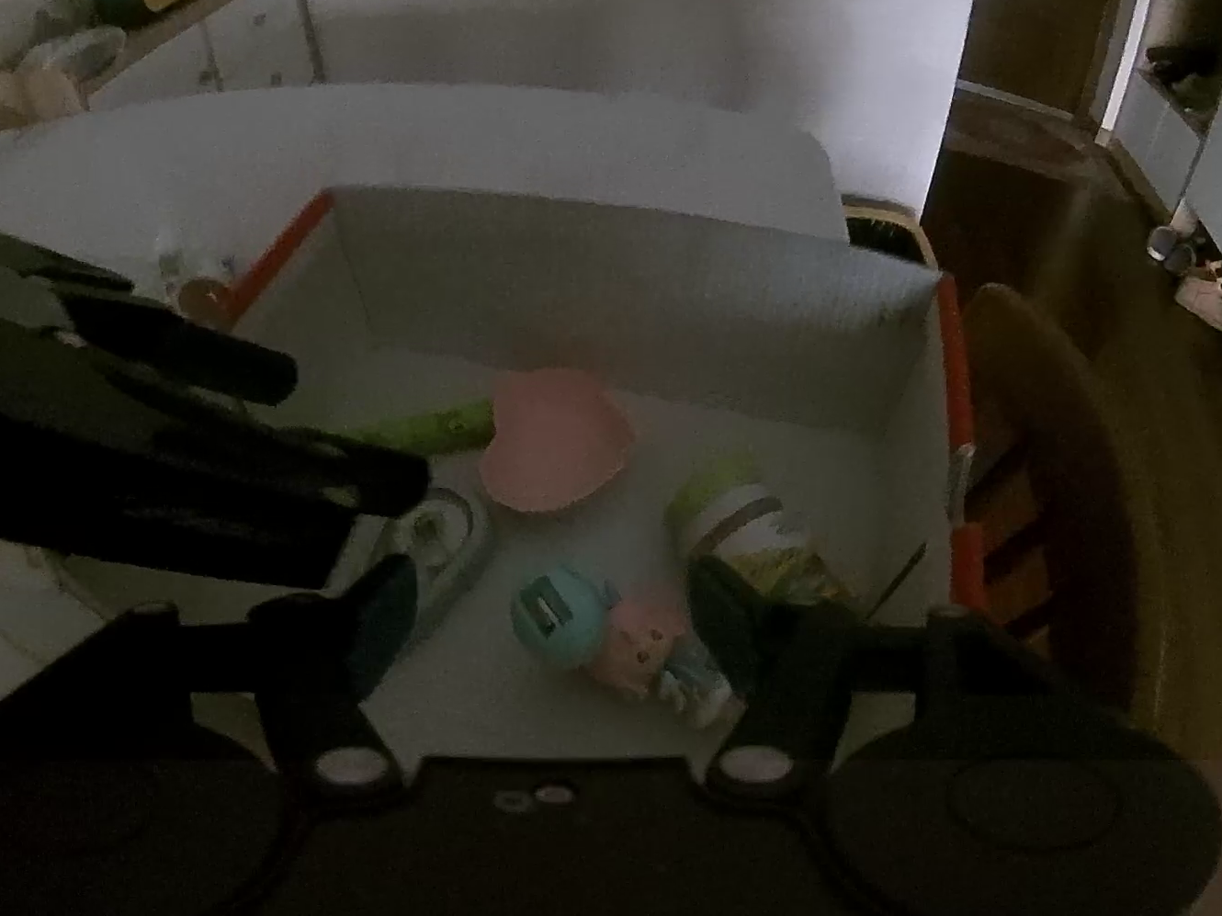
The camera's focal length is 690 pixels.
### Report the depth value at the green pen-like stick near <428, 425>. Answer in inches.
12.5 in

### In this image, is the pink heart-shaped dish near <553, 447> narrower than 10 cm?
yes

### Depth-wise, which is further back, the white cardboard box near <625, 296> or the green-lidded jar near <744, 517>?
the white cardboard box

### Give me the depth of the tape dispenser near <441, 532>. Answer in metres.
0.281 m

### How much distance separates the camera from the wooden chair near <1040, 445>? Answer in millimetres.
311 mm

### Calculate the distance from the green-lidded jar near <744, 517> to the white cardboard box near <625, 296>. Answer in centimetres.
11.1 cm

